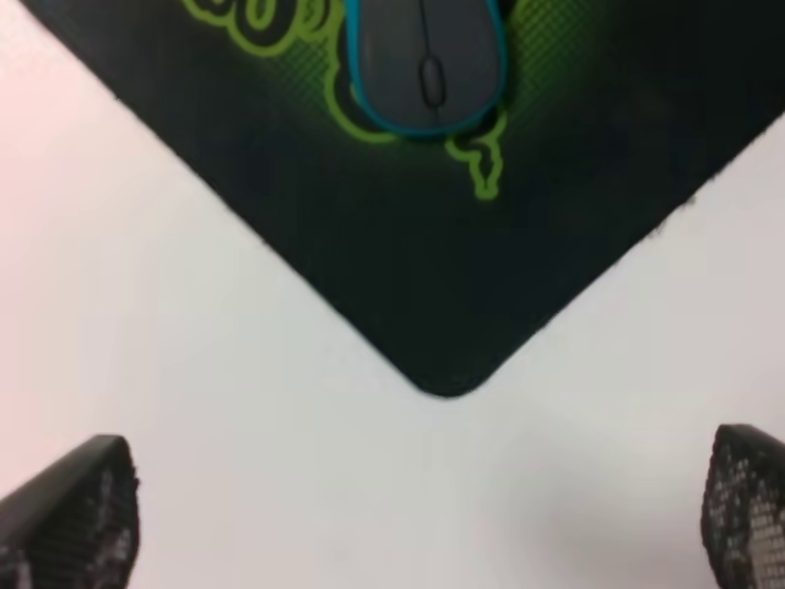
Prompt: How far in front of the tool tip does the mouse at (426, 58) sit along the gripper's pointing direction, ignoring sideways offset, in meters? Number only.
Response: 0.174

